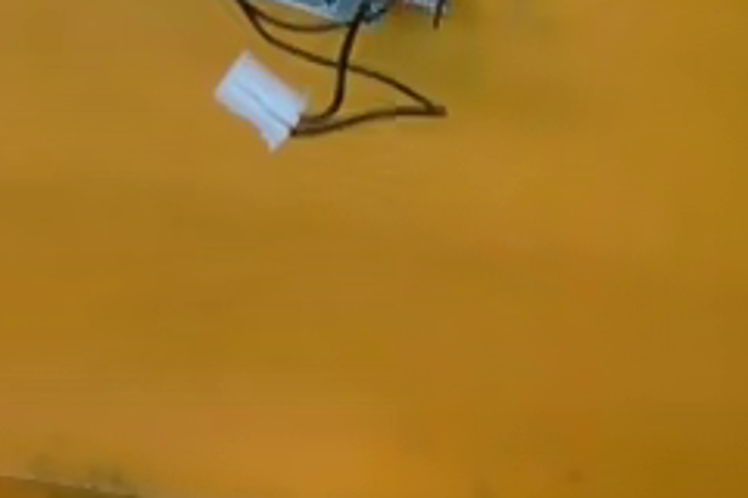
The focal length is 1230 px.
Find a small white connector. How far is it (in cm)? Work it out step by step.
Location: (250, 91)
Edge pixels: (228, 75), (294, 128)
Size in the image = √((294 - 228)² + (128 - 75)²) = 85 px
Actual size ≈ 1.2 cm
Distance = focal length · actual size / size in the image = 1230 · 1.2 / 85 = 17.4 cm
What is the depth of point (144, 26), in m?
0.172
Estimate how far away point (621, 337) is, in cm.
18.8
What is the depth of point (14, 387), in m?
0.198
